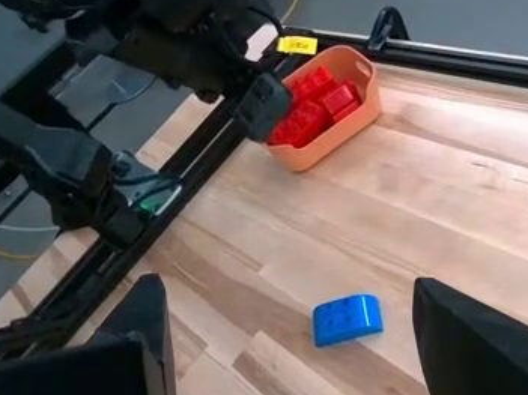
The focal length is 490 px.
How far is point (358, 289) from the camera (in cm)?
46.3
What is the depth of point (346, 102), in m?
0.555
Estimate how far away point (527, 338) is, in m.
0.075
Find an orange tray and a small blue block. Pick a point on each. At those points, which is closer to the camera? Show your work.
Orange tray: at (342, 60), depth ≈ 60.0 cm
Small blue block: at (348, 319), depth ≈ 42.5 cm
Compare the depths: 42.5 < 60.0
Closer to the camera: small blue block
